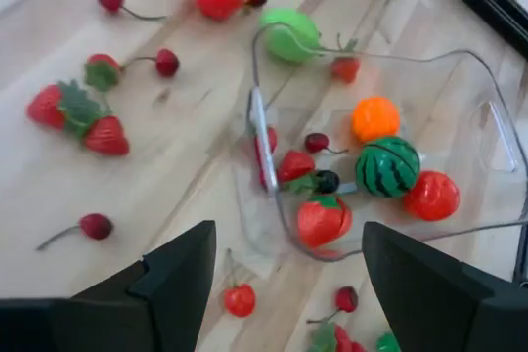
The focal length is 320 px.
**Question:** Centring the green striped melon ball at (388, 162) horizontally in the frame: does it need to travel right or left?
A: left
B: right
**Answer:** A

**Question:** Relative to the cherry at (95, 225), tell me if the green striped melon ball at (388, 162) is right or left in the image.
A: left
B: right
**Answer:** B

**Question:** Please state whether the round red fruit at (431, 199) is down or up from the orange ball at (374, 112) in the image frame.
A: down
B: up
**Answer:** A

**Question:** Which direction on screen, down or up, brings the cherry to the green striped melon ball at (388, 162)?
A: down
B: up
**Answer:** B

